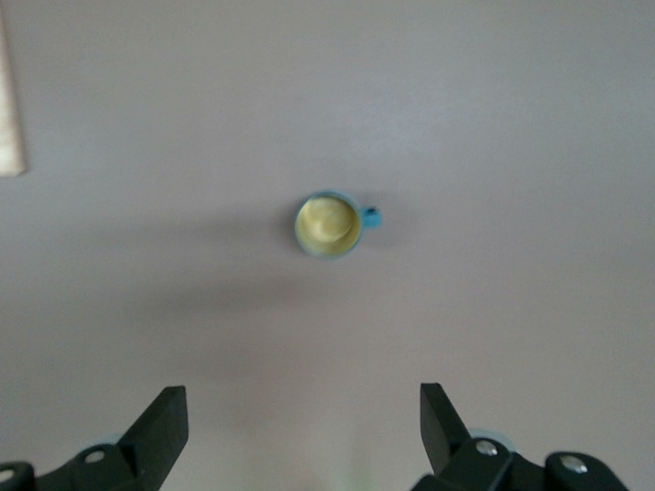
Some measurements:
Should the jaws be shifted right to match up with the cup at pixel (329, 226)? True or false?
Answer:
true
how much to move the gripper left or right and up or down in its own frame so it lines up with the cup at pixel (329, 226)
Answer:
right: 1.3 centimeters / up: 4.2 centimeters
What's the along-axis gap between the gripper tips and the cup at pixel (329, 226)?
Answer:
about 41.4 centimeters
